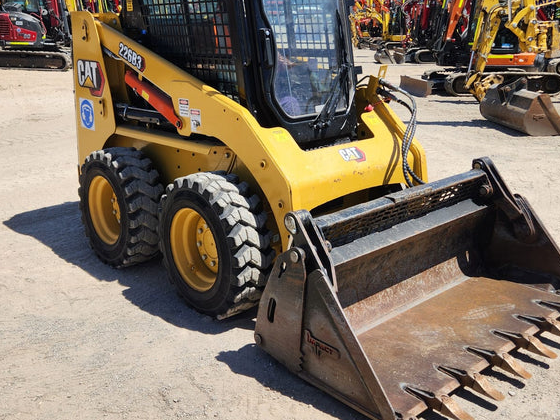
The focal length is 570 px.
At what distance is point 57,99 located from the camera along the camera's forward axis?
1262 cm

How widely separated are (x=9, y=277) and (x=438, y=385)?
326 cm

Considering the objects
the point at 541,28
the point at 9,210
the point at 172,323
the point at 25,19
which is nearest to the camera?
the point at 172,323

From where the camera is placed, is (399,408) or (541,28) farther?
(541,28)

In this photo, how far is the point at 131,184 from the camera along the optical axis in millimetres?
4118

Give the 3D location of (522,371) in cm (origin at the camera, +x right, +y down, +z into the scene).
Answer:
(123, 81, 295)

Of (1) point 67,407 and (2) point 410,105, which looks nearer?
(1) point 67,407

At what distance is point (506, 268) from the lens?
3861mm

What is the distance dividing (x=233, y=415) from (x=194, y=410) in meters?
0.20

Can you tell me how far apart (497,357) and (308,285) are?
1.05m

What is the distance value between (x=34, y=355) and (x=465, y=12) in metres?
17.0

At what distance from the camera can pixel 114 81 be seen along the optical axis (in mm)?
4589

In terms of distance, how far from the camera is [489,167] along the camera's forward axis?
3828 mm

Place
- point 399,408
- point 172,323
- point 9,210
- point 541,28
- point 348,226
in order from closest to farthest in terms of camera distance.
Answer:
1. point 399,408
2. point 348,226
3. point 172,323
4. point 9,210
5. point 541,28

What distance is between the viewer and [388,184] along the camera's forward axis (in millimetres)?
3920

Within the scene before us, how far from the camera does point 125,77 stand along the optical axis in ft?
14.2

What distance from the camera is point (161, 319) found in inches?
148

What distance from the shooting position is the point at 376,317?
332 cm

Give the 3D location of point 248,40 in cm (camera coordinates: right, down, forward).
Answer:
(-19, -105, 348)

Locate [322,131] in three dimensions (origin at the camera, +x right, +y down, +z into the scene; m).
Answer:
(0.29, -0.54, 3.89)

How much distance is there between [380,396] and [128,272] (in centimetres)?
253

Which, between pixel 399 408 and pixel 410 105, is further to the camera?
pixel 410 105

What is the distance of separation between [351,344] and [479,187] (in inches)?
68.7
